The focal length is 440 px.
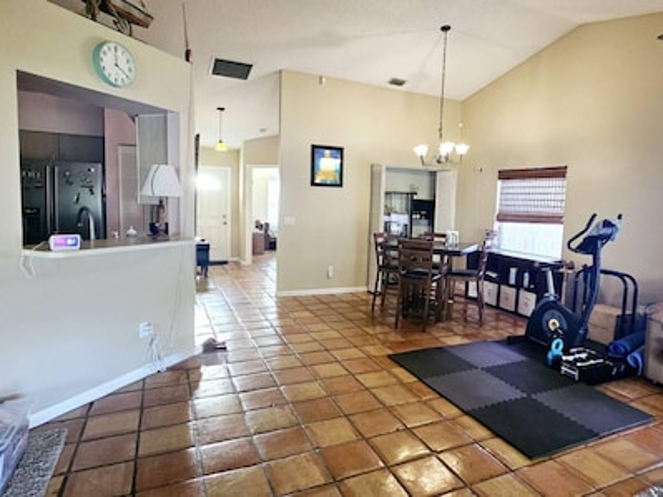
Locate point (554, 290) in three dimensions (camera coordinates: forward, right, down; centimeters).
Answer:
(449, 238, 44)

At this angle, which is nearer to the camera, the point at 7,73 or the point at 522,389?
the point at 7,73

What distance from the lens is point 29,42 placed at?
269 centimetres

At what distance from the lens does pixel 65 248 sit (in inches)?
107

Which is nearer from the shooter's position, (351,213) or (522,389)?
(522,389)

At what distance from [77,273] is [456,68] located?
4975mm

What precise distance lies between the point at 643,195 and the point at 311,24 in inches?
149

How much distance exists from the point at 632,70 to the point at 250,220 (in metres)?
7.09

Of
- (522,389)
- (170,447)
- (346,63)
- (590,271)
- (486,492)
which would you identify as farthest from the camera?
(346,63)

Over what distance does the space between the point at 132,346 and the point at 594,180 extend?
482cm

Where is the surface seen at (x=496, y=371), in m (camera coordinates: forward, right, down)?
(3.58, 1.39, 1.03)

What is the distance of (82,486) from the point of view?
226 centimetres

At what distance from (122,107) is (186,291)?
1.52 m

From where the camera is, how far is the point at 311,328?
481 cm

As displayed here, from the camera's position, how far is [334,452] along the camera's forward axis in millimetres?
2467

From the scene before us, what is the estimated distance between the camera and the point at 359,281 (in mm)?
6697

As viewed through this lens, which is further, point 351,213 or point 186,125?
point 351,213

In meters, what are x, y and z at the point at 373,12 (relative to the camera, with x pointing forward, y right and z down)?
(4.37, 0.43, -2.33)

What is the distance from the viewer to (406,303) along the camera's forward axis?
5.34m

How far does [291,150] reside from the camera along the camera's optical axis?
6.08 metres

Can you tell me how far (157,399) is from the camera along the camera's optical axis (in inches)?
126

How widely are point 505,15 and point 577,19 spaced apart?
33.7 inches

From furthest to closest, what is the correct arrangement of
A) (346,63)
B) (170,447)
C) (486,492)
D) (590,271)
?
(346,63) > (590,271) > (170,447) > (486,492)
